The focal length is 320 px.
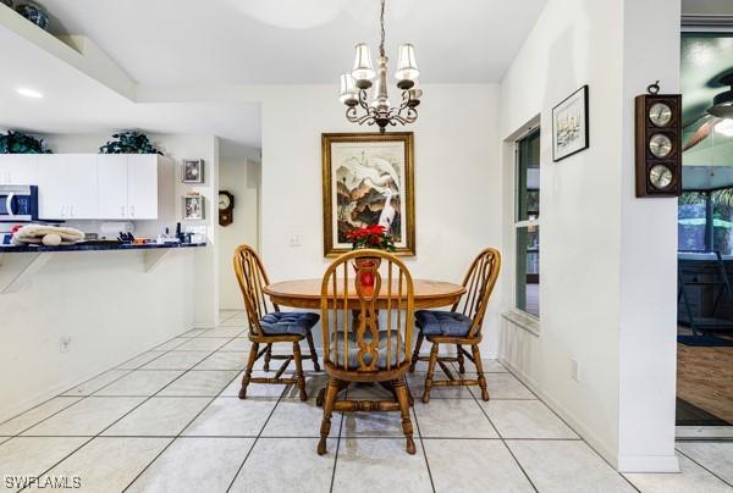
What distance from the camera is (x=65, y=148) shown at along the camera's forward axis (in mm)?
3828

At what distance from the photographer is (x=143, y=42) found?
238 centimetres

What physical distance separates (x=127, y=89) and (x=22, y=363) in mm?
2321

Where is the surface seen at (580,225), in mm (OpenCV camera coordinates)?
(1142, -114, 1701)

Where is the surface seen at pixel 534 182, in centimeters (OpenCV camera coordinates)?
(139, -53, 265)

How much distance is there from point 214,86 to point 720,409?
4382 mm

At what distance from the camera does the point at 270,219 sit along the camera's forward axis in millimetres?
2924

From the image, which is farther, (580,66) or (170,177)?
(170,177)

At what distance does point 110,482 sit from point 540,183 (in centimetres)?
277

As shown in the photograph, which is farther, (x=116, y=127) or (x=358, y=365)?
(x=116, y=127)

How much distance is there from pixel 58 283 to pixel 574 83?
3.45 meters

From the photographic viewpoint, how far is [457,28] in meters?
2.25

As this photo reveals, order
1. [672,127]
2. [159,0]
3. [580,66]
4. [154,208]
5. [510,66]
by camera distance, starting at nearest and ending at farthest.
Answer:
1. [672,127]
2. [580,66]
3. [159,0]
4. [510,66]
5. [154,208]

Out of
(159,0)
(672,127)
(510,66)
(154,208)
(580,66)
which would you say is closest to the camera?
(672,127)

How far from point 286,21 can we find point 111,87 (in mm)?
1693

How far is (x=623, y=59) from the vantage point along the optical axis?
1.40 m

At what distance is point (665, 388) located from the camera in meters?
1.40

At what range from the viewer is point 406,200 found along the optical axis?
289 cm

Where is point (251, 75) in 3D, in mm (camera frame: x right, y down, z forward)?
(-1015, -1509, 2807)

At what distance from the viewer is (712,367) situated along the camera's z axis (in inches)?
95.0

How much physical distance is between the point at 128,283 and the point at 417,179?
2741 millimetres

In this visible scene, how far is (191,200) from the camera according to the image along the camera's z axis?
3773mm

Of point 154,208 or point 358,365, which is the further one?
point 154,208
